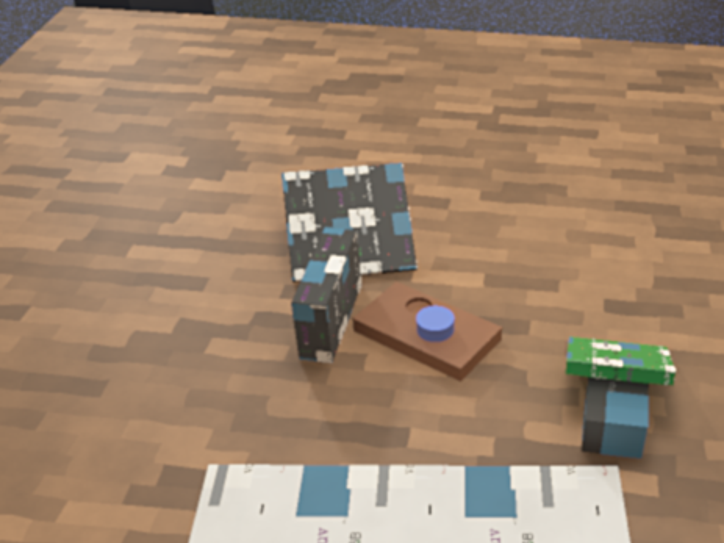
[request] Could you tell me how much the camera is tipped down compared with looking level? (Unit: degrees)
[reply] 37 deg
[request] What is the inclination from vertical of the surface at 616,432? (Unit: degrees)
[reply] 1 deg
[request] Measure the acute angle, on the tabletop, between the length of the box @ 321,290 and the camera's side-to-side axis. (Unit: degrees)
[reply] 77 deg
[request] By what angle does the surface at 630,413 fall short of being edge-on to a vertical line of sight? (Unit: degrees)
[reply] 90 deg
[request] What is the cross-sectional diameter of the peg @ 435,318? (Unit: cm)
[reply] 3 cm
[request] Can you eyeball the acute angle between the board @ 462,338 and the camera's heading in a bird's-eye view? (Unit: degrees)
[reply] 49 deg
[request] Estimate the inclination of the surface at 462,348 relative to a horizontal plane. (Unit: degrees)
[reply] 0 deg
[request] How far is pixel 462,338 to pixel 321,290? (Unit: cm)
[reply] 12 cm
